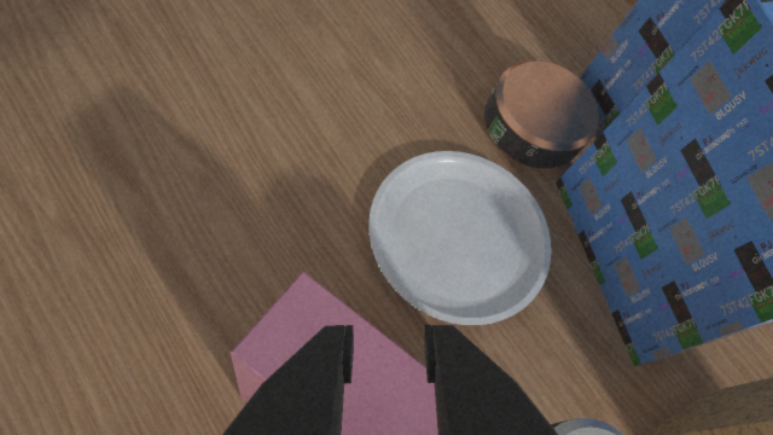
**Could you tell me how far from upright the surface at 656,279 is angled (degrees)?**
0

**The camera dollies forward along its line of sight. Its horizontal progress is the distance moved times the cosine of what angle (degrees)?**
62

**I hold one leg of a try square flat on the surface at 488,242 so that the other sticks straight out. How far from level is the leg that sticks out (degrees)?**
90

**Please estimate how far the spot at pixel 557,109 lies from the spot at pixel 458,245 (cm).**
13.4

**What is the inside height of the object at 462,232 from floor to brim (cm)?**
0.9

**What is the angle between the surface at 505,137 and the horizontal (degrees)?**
90

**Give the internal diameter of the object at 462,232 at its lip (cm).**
12.4

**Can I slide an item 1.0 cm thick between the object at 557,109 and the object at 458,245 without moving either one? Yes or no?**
yes

